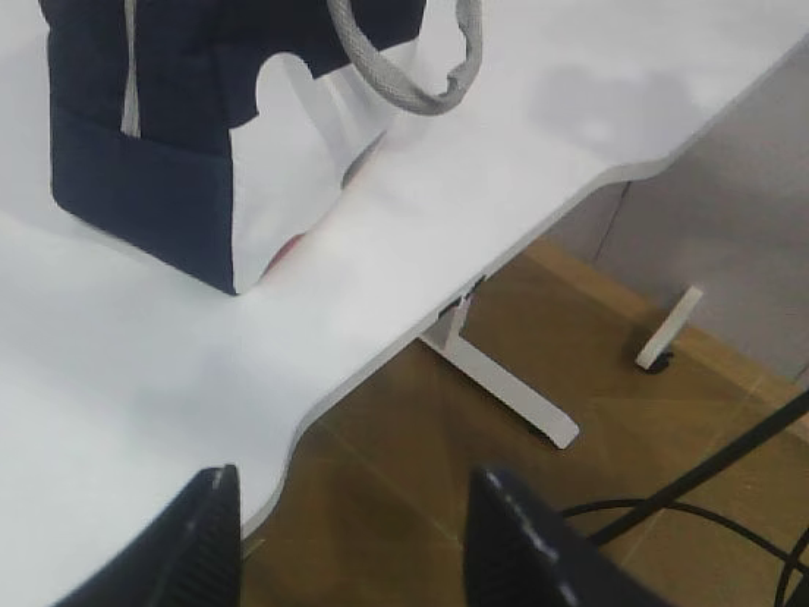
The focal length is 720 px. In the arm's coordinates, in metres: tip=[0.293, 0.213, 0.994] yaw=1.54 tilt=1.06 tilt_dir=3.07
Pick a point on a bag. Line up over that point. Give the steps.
Bag: at (186, 132)
Spot straight below the gripper: below the image
Offset right in the image ≈ -0.075 m
Offset up in the image ≈ 0.259 m
Image right, in the arm's axes = (cos(yaw), sin(yaw)) = (cos(1.54), sin(1.54)) = (0.031, 1.000)
Image up, in the arm's axes = (-sin(yaw), cos(yaw)) = (-1.000, 0.031)
Move = offset right × image right + offset up × image up = -0.075 × (0.031, 1.000) + 0.259 × (-1.000, 0.031) = (-0.261, -0.067) m
Target = tip + move = (0.293, 0.213) + (-0.261, -0.067) = (0.032, 0.146) m
Distance to move = √((-0.261)² + (-0.067)²) = 0.269 m
Already lined up (within 0.02 m)? 0.269 ≥ 0.02, so no
